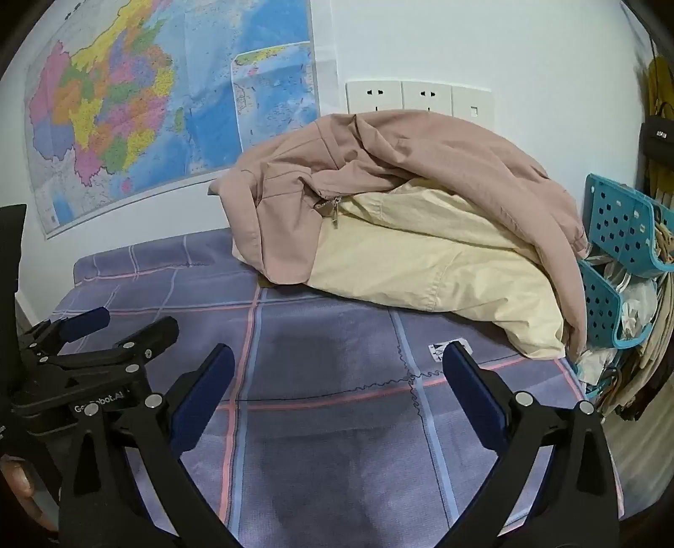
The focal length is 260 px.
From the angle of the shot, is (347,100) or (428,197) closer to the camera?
(428,197)

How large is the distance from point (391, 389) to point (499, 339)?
13.3 centimetres

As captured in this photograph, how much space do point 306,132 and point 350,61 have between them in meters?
0.173

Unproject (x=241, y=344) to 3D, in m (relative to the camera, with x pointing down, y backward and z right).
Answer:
(0.079, -0.289, -0.115)

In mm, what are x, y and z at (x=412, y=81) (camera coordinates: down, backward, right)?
(-307, -314, 116)

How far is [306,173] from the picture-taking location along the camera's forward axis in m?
0.271

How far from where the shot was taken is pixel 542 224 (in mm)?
209

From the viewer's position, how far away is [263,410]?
0.711ft

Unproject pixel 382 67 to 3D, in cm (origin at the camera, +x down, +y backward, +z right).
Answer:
(-32.6, -30.7, 6.9)

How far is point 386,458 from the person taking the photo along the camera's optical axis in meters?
0.167

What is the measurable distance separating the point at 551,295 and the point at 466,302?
0.328 ft

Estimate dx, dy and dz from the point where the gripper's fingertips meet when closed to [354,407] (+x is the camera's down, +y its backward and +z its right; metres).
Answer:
(0.078, -0.081, 0.013)

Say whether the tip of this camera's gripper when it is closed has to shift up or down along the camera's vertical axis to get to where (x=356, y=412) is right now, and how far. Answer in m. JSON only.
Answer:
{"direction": "down", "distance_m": 0.080}

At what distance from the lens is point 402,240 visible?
0.895 ft

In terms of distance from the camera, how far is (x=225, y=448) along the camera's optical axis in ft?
0.598

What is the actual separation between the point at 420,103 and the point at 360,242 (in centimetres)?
26.0

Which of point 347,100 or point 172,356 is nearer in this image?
point 172,356

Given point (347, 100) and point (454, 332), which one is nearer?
point (454, 332)

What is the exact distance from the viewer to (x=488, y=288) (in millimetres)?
220

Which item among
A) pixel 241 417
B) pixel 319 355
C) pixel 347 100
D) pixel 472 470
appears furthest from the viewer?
pixel 347 100

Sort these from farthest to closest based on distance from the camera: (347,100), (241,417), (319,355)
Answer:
(347,100)
(319,355)
(241,417)

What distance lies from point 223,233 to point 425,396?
0.401 metres

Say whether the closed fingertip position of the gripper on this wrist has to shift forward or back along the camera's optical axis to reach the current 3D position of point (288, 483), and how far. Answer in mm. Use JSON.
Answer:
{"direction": "forward", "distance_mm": 27}

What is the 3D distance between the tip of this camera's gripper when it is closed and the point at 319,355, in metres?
0.148

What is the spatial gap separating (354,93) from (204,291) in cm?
38.8

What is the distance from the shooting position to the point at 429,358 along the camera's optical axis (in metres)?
0.236

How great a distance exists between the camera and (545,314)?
198 millimetres
